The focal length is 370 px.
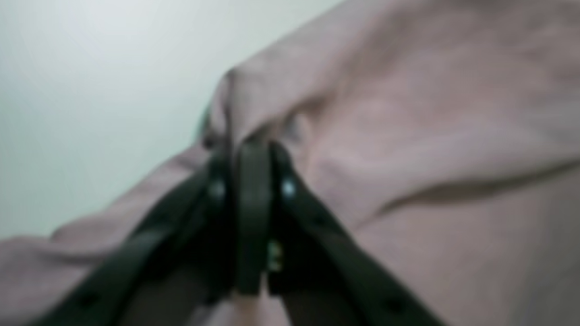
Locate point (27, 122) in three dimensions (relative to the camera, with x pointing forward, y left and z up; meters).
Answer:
(0.109, 0.085, 0.013)

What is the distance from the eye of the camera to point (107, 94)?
0.12 meters

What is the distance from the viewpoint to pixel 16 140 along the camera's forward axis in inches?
4.22

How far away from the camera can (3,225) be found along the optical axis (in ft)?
0.34

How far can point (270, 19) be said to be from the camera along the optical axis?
14.8 cm

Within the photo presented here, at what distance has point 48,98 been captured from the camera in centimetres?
11.2

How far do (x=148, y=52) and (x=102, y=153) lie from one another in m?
0.04

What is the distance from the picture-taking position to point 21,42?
0.11 metres

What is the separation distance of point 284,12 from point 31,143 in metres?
0.10

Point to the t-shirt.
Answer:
[443,110]

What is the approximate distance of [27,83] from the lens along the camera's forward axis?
0.11m

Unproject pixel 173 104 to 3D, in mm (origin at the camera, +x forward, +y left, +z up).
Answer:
(130, 43, 21)

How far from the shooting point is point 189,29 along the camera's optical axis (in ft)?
0.44

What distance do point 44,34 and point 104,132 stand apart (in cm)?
3.6

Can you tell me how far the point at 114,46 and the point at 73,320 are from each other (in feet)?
0.32
